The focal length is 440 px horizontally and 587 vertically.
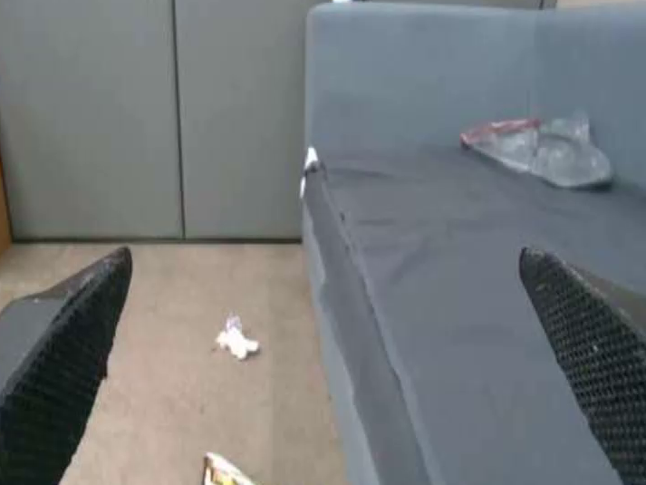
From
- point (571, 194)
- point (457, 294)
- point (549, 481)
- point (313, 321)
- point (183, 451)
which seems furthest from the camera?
point (313, 321)

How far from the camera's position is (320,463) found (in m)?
0.755

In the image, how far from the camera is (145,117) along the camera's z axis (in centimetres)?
133.9

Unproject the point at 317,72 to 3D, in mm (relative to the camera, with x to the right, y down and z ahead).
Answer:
(-20, -357, 1256)

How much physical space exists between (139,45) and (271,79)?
399 millimetres

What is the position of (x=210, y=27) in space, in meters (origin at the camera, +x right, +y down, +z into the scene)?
(-0.336, -0.476, 1.289)

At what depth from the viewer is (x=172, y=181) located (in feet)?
4.657

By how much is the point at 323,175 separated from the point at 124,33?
2.470 feet

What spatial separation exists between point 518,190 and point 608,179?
8.12 inches

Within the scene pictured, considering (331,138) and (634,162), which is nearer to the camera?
(634,162)

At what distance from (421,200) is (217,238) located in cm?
87.3

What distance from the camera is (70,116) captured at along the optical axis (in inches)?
51.11

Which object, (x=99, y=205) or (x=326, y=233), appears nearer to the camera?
(x=326, y=233)

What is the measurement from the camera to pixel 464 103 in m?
1.280

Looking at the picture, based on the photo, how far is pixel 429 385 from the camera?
391 millimetres

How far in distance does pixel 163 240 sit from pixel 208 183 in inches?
8.67

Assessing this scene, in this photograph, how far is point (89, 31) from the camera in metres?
1.234

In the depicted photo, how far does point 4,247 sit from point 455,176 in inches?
52.86

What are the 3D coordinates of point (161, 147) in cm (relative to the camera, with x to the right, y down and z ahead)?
(-52.0, -22.8, 137.7)

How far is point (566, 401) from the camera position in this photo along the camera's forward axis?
0.389 m

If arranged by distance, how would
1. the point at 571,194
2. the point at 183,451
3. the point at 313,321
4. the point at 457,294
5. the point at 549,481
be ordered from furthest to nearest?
the point at 313,321, the point at 571,194, the point at 183,451, the point at 457,294, the point at 549,481

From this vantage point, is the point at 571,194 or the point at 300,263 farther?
the point at 300,263

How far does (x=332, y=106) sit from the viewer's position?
50.09 inches
